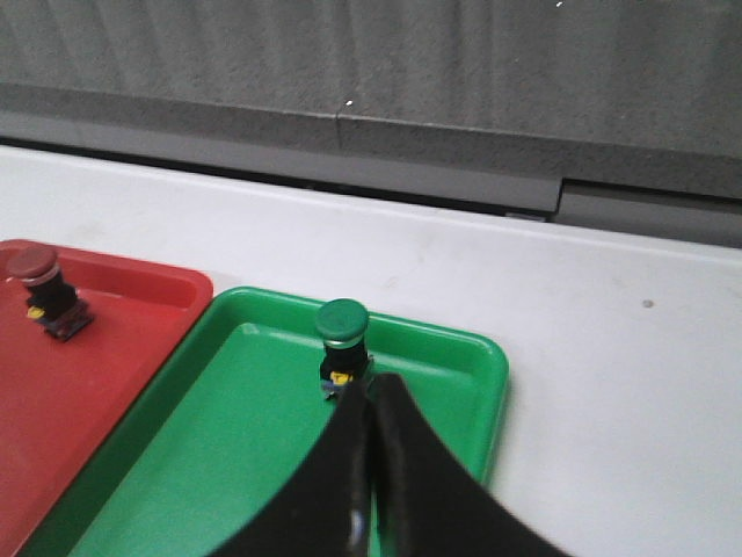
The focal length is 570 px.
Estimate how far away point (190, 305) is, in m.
0.509
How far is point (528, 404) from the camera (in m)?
0.417
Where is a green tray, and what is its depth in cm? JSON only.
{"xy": [233, 412], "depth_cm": 42.6}
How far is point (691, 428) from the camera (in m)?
0.393
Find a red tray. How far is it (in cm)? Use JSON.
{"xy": [65, 391], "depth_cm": 45.4}
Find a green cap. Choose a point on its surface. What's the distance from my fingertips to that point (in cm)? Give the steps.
Where the fingertips would meet: pixel (382, 421), depth ~ 11.7 cm
Green cap: pixel (341, 322), depth ~ 38.2 cm
Ahead = object depth - fingertip depth = 38.2 - 11.7 = 26.5 cm
Right of the fingertips ~ -2.1 cm
Down from the fingertips ~ 0.6 cm
Straight-line distance = sqrt(ahead**2 + right**2 + down**2) = sqrt(26.5**2 + (-2.1)**2 + 0.6**2) = 26.6 cm
